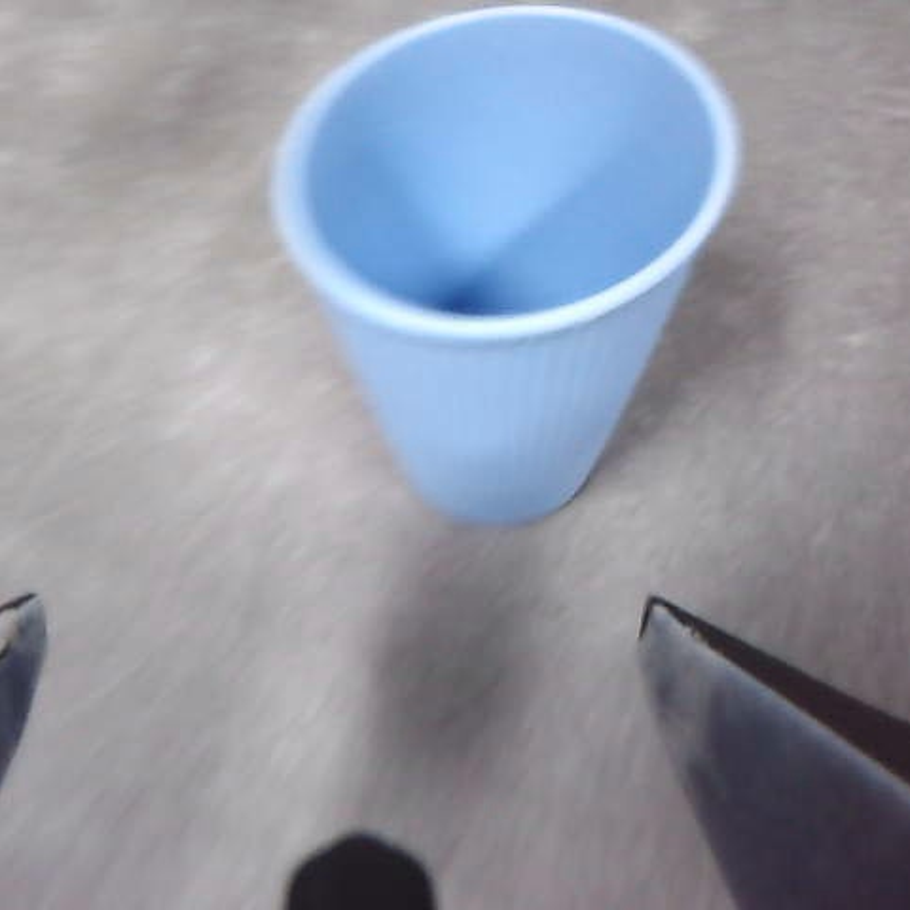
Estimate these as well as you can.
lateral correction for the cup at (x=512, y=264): right
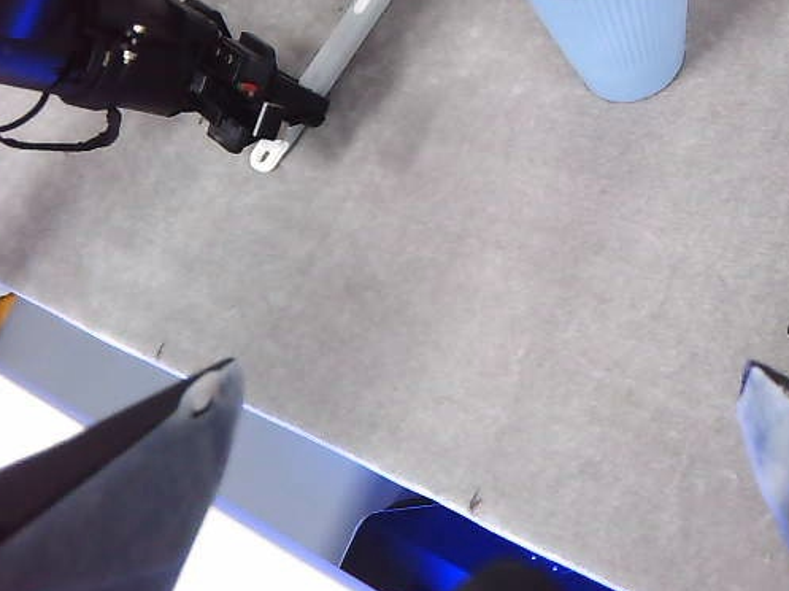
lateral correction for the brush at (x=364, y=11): left
